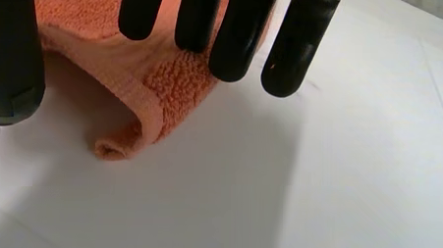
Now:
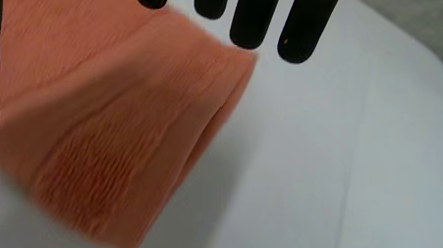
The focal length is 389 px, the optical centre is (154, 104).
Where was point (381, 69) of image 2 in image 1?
[440, 65]
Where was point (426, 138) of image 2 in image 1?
out of view
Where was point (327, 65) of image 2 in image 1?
[381, 71]
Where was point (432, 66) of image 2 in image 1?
out of view
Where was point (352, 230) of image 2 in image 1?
out of view
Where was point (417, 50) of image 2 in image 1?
out of view
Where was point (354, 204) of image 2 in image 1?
out of view
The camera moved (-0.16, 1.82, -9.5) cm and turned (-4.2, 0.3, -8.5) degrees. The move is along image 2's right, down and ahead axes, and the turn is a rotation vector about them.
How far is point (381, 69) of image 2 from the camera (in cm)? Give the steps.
Match in image 1: (440, 65)
Lens distortion: small
Corrected for the turn = (440, 65) rotated by (4.2, -0.3, 8.5) degrees = (443, 79)
Shift in x = 443 - 381 = 62 px
Pixels from centre = 443 - 154 = 289 px
Depth = (focal length * move right - pixels from centre * move ahead) / shift = (389 * (-0.16) - 289 * (-9.5)) / 62 = (-62.24 - (-2745.5)) / 62 = 2683.26 / 62 = 43.3 cm
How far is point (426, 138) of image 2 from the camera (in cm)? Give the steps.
Match in image 1: out of view, so can't triangulate
Depth ~ 35.2 cm
